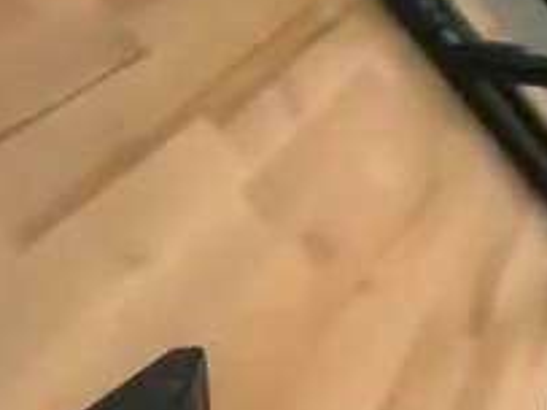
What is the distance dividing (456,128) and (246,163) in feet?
0.879

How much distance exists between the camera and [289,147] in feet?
1.780

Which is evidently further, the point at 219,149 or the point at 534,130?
the point at 534,130

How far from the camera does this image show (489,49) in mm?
734

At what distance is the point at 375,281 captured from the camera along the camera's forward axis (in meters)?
0.532

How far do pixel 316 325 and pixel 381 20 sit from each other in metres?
0.327

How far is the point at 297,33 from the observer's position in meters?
0.618

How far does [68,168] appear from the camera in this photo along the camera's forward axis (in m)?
0.414

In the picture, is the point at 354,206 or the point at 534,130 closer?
the point at 354,206

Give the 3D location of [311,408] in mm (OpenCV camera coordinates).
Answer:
(20, 104, 441)

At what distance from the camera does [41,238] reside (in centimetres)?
38.5

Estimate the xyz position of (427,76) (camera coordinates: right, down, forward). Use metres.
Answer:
(0.128, -0.105, 0.723)

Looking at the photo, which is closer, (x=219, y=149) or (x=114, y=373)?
(x=114, y=373)

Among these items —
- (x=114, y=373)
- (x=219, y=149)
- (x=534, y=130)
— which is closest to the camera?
(x=114, y=373)

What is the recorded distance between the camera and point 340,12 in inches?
26.57

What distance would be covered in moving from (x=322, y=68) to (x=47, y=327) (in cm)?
31.7

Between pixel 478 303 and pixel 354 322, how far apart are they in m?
0.139

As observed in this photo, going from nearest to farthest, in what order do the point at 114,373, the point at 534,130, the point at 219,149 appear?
the point at 114,373 < the point at 219,149 < the point at 534,130

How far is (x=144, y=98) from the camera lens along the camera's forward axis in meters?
0.475

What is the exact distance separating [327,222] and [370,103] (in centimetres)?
14.1

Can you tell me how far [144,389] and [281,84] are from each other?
486mm

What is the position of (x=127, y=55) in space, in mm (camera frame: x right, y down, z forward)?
(-79, -81, 482)

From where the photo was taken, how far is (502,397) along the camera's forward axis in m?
0.564
